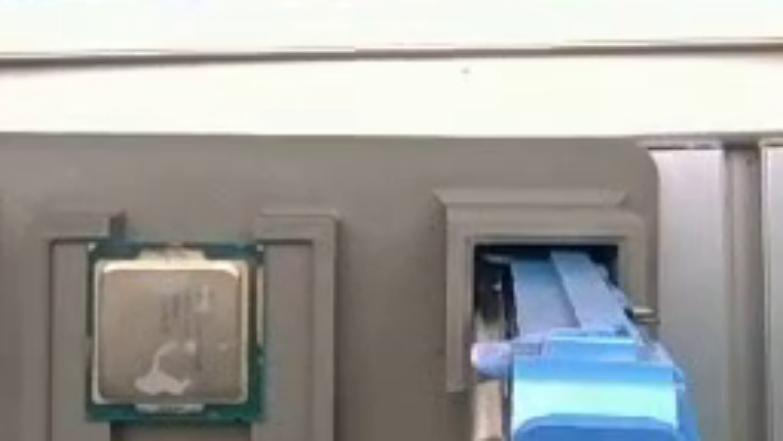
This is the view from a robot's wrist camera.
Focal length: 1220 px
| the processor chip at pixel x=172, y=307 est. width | 3.5 cm |
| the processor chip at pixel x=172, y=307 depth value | 25.1 cm |
